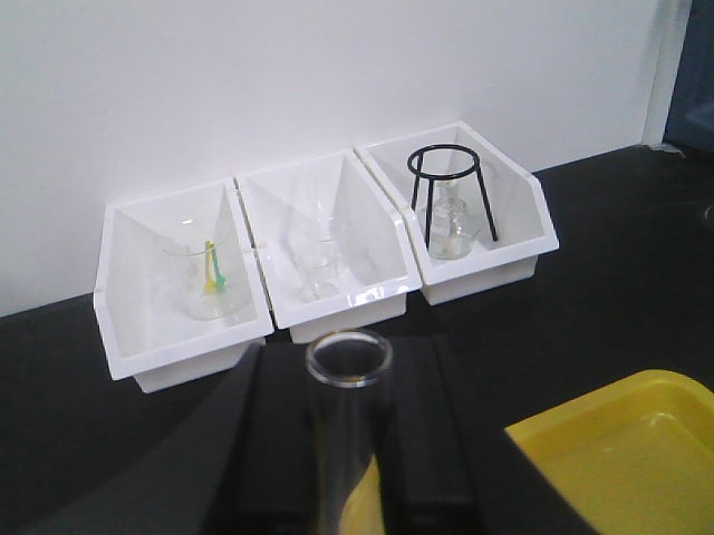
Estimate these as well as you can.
Less than 100 cm between the lens and the surface at (105,396)?
yep

distance from camera to the surface at (482,479), in centimeters? Number only.
7.3

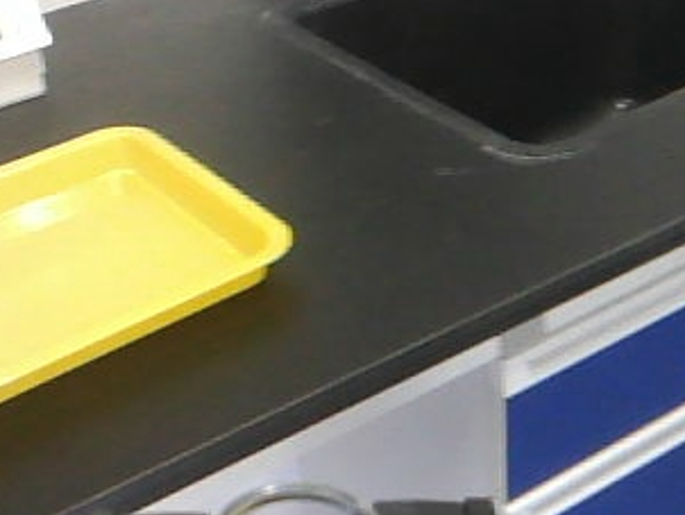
Less than 49 cm between the lens and the surface at (631,477)?
nope

distance from camera to the surface at (384,384), in centimeters? Number only.
68.8

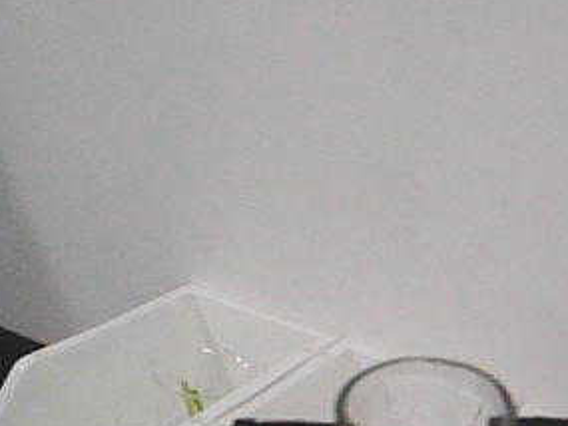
Less than 200 cm between the lens and the surface at (441,303)?
yep

distance from camera to the surface at (168,150), in centimeters? Number only.
86.2

